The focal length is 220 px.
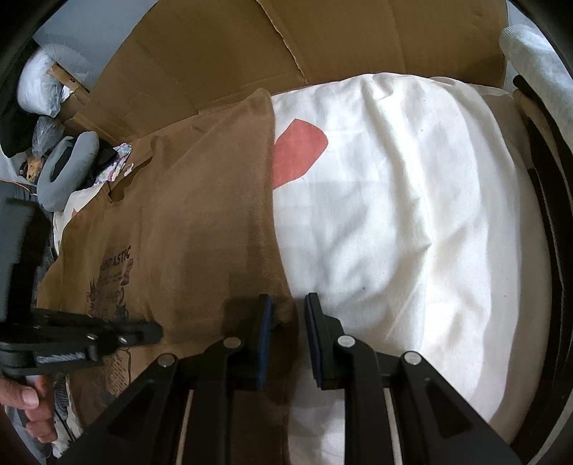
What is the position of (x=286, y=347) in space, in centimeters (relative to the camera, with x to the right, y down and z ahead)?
(-0.2, 6.2, 11.8)

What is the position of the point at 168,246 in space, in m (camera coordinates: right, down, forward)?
(-0.110, 0.005, 0.180)

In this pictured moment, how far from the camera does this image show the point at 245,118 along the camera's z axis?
197 mm

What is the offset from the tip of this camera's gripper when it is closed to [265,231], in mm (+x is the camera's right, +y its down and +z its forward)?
(-17, -43, 18)

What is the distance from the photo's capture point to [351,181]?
14.1 cm

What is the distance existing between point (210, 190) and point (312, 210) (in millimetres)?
95

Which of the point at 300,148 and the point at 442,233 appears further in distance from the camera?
the point at 300,148

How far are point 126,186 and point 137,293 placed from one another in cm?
20.6

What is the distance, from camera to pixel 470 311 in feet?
0.277

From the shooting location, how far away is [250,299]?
0.135 metres

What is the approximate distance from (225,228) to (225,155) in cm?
7.8

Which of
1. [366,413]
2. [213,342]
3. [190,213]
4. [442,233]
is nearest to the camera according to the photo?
[366,413]

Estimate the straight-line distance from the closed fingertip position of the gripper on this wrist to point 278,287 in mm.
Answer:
11

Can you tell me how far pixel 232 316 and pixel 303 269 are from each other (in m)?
0.056

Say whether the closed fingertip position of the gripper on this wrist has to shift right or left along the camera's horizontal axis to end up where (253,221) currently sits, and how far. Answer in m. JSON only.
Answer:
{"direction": "left", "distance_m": 0.026}

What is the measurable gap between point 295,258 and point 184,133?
24.9cm

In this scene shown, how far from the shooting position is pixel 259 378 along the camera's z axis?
0.216ft

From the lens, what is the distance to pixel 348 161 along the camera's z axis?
148mm

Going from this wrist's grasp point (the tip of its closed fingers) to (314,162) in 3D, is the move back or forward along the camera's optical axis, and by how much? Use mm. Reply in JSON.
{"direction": "forward", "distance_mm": 26}

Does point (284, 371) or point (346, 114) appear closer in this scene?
point (284, 371)

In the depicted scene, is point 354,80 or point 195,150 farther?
point 195,150

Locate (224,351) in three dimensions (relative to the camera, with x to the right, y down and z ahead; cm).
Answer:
(-2.4, 4.1, 7.2)

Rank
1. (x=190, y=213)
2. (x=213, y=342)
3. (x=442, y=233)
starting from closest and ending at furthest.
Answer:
(x=442, y=233) → (x=213, y=342) → (x=190, y=213)

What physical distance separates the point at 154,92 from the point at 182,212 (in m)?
0.311

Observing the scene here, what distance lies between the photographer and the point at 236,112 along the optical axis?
0.208 metres

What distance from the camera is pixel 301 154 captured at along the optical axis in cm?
16.3

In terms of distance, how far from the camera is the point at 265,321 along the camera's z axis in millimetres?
95
